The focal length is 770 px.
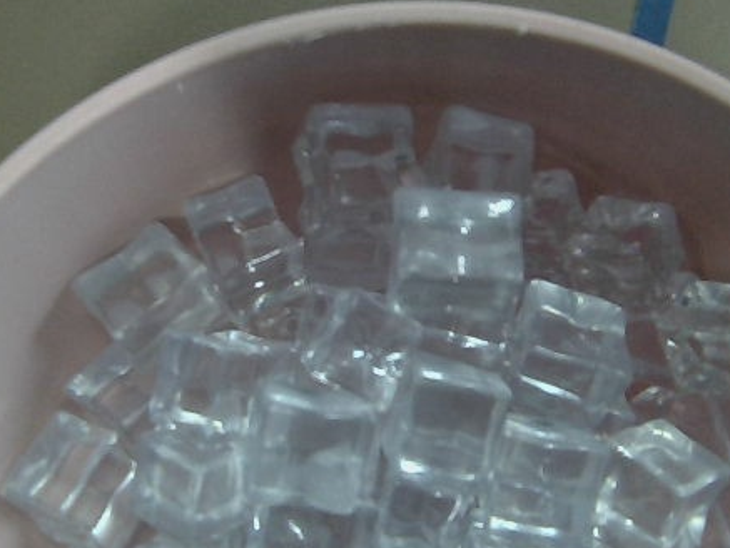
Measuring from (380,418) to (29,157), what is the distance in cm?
8.5

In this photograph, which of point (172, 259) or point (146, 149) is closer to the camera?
point (146, 149)

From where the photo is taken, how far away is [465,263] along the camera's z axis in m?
0.153

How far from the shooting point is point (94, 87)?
0.213m

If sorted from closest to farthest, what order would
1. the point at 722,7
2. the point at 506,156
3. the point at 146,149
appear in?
the point at 146,149 → the point at 506,156 → the point at 722,7

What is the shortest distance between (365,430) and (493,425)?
0.090 feet

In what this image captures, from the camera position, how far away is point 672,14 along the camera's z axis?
21.7 centimetres

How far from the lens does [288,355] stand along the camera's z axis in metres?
0.169

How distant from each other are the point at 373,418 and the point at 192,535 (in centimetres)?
4.9

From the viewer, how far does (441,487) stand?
165 mm

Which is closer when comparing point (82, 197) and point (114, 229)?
point (82, 197)

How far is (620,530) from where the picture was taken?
0.170m

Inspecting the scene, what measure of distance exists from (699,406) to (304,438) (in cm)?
8.7

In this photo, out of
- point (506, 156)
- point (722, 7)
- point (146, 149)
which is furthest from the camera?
point (722, 7)

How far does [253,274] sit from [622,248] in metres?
0.082

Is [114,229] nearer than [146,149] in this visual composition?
No

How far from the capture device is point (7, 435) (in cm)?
16.8

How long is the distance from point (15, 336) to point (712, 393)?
14.8 centimetres

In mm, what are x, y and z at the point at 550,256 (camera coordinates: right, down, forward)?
(41, -4, 171)

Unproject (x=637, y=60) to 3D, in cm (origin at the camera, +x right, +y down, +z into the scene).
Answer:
(4.2, -3.3, 12.0)

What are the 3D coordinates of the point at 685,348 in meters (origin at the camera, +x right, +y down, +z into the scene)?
(0.070, 0.016, 0.170)

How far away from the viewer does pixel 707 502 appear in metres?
0.172

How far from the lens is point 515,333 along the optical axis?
0.550 feet
